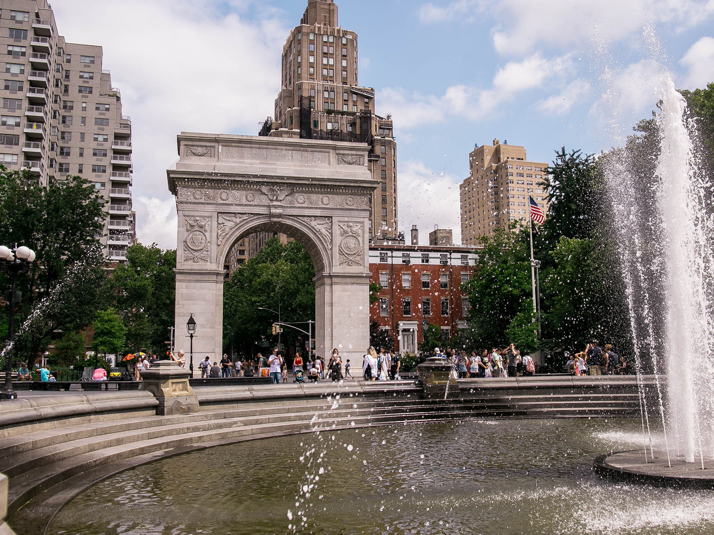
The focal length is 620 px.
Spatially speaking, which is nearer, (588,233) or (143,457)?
(143,457)

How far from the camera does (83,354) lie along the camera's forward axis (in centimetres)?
4834

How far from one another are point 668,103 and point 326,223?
21044 millimetres

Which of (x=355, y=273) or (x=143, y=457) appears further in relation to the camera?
(x=355, y=273)

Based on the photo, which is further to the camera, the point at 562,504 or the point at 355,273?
the point at 355,273

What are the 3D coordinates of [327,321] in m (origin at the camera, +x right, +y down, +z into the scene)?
(-1.50, 2.69, 30.90)

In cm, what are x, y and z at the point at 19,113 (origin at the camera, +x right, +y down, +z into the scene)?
(-3142, -1434, 5767)

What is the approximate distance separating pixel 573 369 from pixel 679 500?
684 inches

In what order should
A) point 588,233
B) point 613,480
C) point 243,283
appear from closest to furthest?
point 613,480 → point 588,233 → point 243,283

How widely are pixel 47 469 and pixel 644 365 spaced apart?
2449 centimetres

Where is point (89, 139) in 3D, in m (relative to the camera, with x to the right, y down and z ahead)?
(-28.97, -13.83, 67.09)

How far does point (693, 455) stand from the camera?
335 inches

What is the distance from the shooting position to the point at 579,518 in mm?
6366

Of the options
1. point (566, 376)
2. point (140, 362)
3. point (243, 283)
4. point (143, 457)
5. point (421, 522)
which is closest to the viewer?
point (421, 522)

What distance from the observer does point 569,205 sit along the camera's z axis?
125 feet

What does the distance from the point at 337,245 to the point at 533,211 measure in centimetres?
1243

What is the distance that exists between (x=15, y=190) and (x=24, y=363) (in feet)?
29.8

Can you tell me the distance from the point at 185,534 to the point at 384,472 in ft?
11.7

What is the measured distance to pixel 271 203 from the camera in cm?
3083

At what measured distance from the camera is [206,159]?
101 ft

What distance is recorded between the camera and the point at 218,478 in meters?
8.69

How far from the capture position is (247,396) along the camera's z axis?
15.0m

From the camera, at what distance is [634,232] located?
102ft
